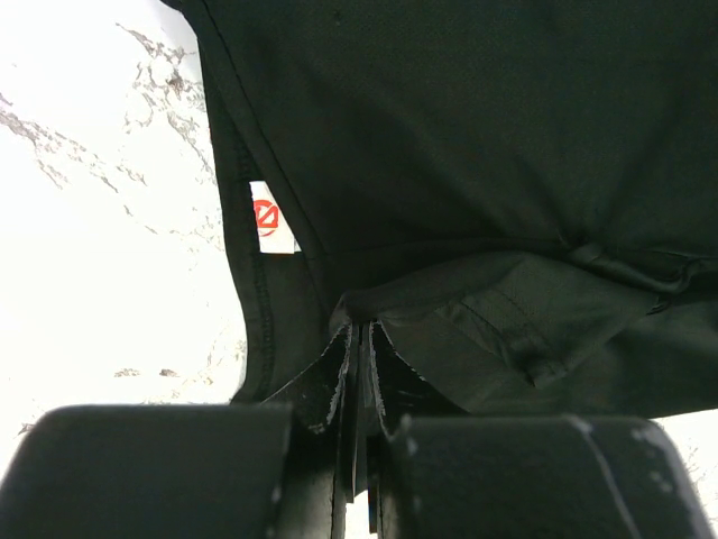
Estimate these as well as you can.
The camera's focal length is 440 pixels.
In terms of distance to the camera, which is greater: the point at x=580, y=481 or the point at x=573, y=118? Tell me briefly.
My answer is the point at x=573, y=118.

What depth would a depth sensor at the camera report for the point at x=86, y=109 (meters)? Tell me briefly.
Roughly 0.159 metres.

am i right that the point at x=508, y=334 is further from camera than the point at x=551, y=33
yes

Quick one: depth of the point at x=238, y=275 (meters)? Tell me briefly.
Close to 0.194 metres.

What's the straight distance from the point at x=127, y=186 over to the point at x=238, y=275 (meters)? Tell me briefly.
The distance is about 0.056 metres.

Find the distance between the point at x=127, y=186 and the camera. Give it in meters. Tell me briefly.
Looks like 0.173 metres.

